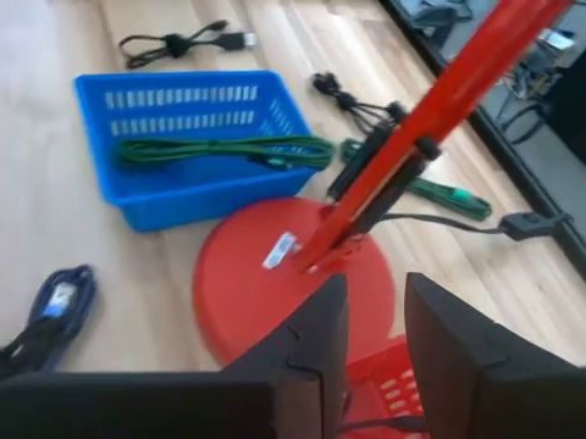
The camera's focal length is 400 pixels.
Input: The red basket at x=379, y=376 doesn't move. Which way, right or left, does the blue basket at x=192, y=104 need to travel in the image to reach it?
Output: right
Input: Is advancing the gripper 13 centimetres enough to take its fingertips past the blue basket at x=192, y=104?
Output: no
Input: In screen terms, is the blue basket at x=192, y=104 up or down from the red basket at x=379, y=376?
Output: up
